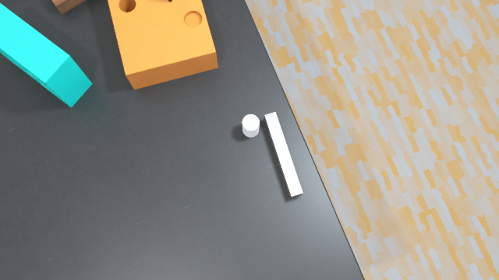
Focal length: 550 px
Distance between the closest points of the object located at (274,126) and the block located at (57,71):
0.252 m
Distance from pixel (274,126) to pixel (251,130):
0.037 m
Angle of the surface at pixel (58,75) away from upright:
1°
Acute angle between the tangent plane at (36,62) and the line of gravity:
90°
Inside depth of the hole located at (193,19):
0.008 m
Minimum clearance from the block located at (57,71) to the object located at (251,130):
0.226 m
